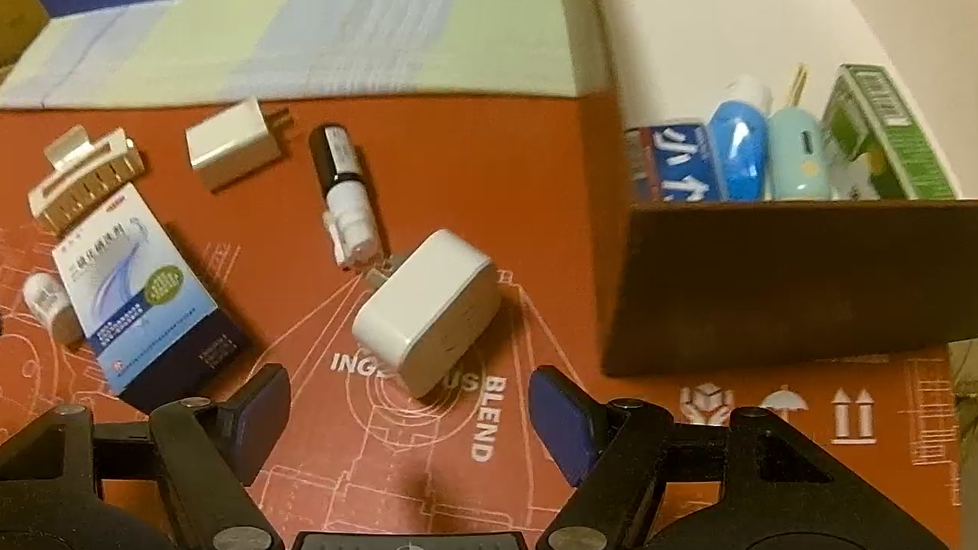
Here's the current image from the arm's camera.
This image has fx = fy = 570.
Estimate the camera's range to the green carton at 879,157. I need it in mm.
193
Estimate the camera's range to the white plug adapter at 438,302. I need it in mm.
208
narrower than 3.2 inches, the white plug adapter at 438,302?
Yes.
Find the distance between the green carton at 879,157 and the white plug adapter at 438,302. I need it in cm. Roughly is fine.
21
